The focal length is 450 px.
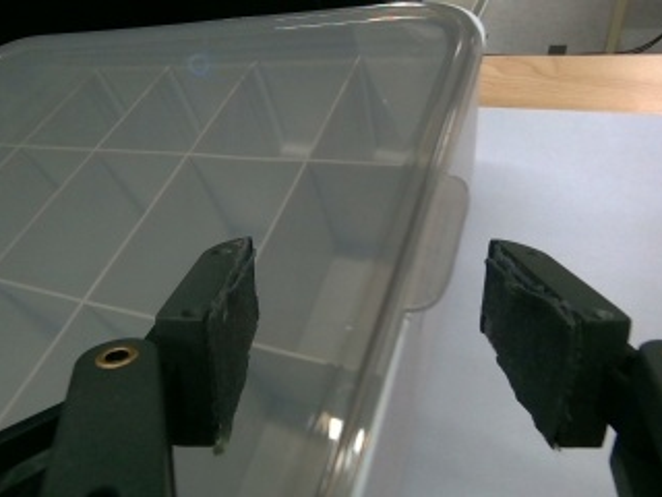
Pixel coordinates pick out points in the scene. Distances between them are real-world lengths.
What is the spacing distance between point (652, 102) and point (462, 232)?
0.154 m

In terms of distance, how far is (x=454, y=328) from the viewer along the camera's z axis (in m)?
0.184

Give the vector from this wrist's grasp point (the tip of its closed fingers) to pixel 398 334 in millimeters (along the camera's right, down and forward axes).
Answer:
(6, 13, -10)

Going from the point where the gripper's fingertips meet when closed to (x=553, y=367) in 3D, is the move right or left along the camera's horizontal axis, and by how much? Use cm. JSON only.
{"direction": "right", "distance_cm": 2.7}

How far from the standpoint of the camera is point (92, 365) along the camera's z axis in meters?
0.064

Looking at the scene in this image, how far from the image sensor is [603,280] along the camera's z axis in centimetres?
17.9

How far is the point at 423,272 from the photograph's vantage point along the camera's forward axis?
11.3 cm

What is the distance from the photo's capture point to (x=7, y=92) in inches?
11.71

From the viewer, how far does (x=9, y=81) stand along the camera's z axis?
301 millimetres

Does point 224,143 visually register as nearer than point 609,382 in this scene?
No

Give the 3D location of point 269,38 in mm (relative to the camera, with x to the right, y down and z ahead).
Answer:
(-32, -109, 233)

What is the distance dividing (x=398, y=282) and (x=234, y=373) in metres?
0.047

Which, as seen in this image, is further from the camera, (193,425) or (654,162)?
(654,162)

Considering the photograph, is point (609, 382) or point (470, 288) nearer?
point (609, 382)

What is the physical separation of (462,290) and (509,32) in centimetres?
159.5

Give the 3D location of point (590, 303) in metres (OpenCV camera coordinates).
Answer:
(0.042, 0.009, 0.072)

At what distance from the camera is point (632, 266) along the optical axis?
0.180m

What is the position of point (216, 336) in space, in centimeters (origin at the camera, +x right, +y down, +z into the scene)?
(-1.8, 1.4, 7.1)

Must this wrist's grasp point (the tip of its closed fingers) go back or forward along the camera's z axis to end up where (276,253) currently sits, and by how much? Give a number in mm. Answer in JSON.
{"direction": "forward", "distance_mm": 51}

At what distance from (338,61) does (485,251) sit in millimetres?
117

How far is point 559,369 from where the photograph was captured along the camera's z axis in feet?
0.234

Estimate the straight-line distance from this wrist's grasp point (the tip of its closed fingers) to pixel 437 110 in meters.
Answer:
0.066

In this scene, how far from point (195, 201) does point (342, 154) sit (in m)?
0.068

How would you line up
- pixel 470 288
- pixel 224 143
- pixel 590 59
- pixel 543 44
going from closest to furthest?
pixel 470 288 < pixel 224 143 < pixel 590 59 < pixel 543 44

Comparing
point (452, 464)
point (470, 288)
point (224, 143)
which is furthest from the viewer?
point (224, 143)

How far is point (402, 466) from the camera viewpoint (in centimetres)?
15.4

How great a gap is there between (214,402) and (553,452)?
0.128 m
